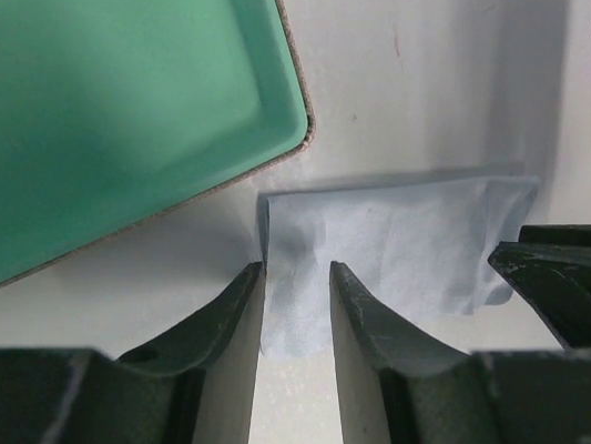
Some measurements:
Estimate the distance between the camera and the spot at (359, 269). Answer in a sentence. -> That's 173 millimetres.
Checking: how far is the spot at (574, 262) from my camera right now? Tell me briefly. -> Roughly 172 millimetres from the viewpoint.
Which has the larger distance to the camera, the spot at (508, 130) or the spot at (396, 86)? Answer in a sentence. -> The spot at (508, 130) is the farther one.
